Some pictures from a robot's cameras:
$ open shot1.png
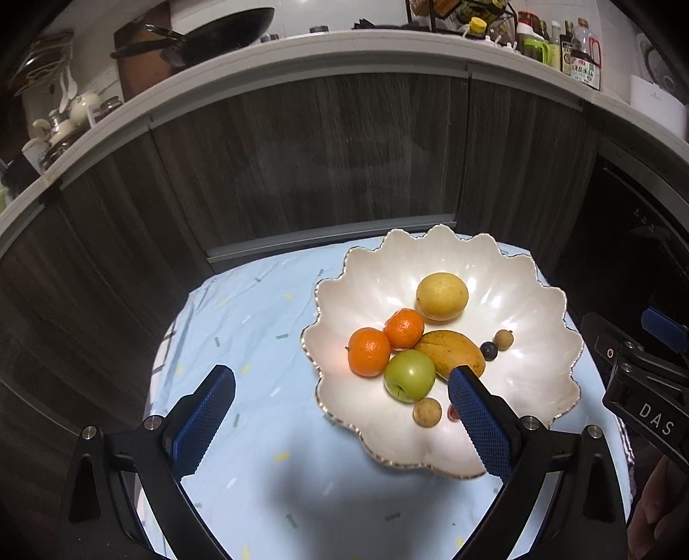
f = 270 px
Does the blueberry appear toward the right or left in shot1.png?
right
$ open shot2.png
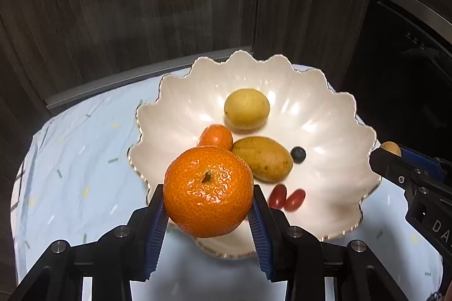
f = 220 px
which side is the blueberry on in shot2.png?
right
